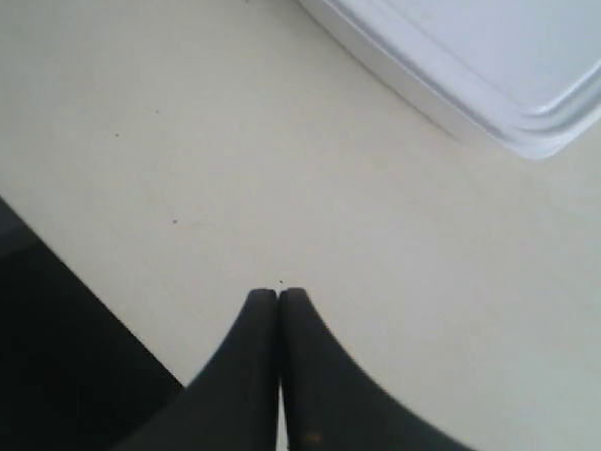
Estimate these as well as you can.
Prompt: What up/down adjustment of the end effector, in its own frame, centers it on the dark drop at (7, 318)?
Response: Move 0.120 m down.

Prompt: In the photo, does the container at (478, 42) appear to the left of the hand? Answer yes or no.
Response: No

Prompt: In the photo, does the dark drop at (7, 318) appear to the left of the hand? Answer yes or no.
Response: Yes

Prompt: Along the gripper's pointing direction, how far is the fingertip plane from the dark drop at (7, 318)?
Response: It's 0.177 m.

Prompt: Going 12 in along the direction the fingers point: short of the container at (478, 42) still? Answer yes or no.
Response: No

